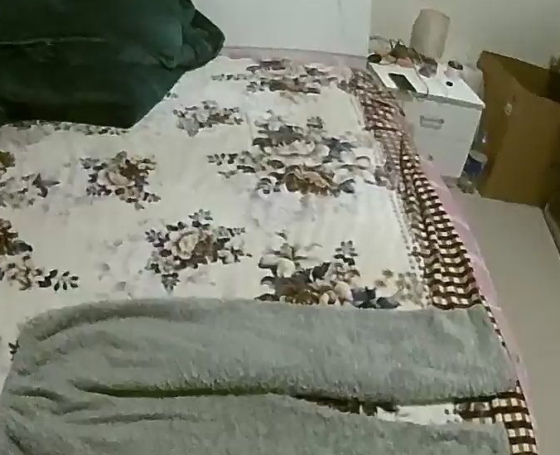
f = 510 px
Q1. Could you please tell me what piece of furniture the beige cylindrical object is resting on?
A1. The beige cylindrical object is on the white bedside cabinet.

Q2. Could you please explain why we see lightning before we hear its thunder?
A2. Light travels much faster than sound, so the flash reaches us first.

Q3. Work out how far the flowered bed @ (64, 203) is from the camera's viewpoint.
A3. approx. 106.2 cm

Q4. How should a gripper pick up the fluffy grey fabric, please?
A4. Pinch a fold and lift slowly.

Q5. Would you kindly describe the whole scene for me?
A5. This is a bedroom with a bed covered in a cream floral spread that has a dark checked border. A fluffy grey fabric lies across the near part of the bed, and a dark green bundle of fabric sits at the upper left. Beyond the bed, a white cabinet holds assorted small items, with a brown cardboard-like box beside it.

